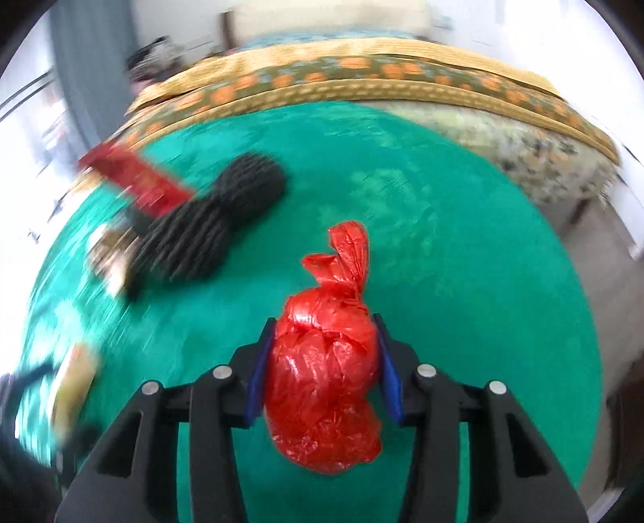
In reality, the red bag located at (322, 381) is 43 millimeters wide.
The camera sees the red bag located at (322, 381) at a depth of 80 millimeters.
